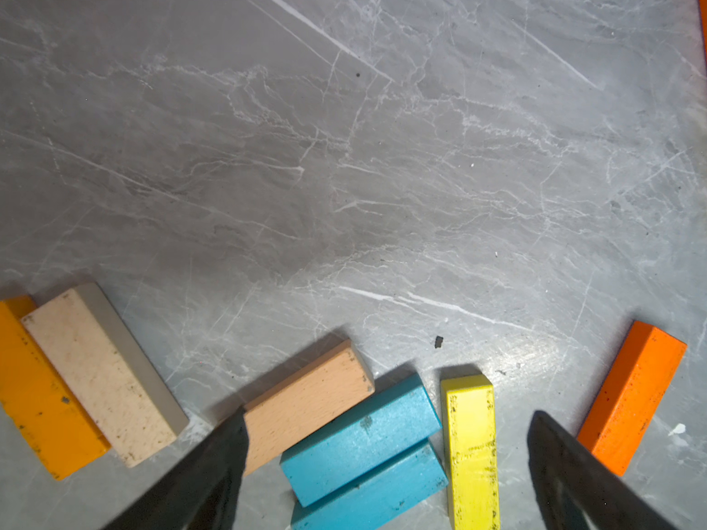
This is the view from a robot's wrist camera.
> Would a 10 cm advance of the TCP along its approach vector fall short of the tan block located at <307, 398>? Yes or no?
no
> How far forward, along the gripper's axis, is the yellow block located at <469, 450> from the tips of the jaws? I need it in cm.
Close to 5.2 cm.
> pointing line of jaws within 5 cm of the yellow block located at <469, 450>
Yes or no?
no
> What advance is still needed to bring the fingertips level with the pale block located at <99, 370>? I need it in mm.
Still 51 mm.
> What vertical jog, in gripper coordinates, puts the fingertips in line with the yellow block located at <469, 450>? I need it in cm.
Move the gripper 9.2 cm down.
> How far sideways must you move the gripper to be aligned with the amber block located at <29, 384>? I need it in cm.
17.9 cm left, roughly.
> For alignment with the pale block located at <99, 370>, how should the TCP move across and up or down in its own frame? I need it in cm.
Move 14.7 cm left and 3.1 cm down.
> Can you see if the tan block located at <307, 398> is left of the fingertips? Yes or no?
yes
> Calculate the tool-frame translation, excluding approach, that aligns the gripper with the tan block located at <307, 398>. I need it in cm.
Shift 4.5 cm left and 5.3 cm down.
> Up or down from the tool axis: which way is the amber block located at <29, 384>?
It's down.
